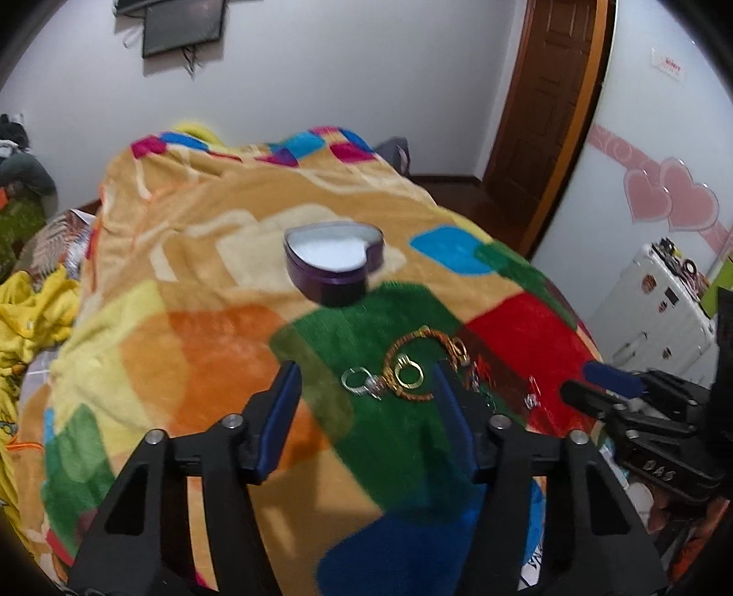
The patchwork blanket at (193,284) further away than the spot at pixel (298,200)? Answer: No.
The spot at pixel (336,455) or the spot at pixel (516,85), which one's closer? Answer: The spot at pixel (336,455).
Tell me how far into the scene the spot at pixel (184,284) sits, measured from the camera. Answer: Roughly 0.205 m.
